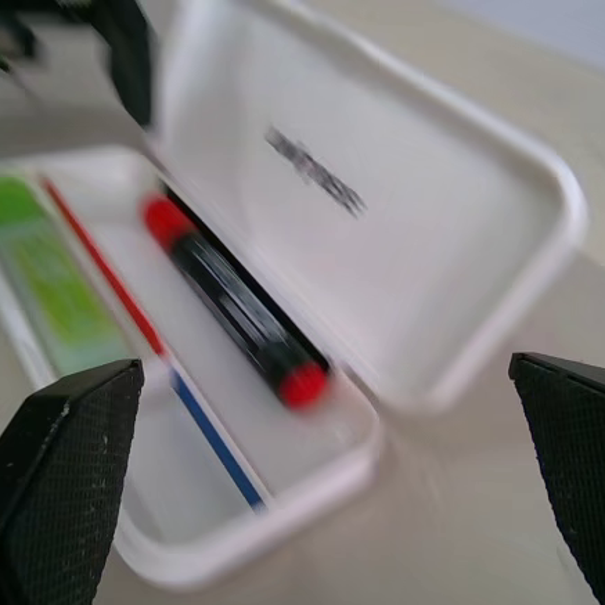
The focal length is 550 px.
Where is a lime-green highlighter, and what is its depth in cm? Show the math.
Location: (76, 328)
Opposite edges: (12, 289), (73, 258)
Size in pixels = √((73 - 12)² + (289 - 258)²) = 68 px
Real size ≈ 2.6 cm
Depth = focal length × real size / size in pixels = 550 × 2.6 / 68 = 21.0 cm
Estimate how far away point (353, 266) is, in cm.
20.3
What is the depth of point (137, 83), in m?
0.203
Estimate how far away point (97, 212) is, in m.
0.261
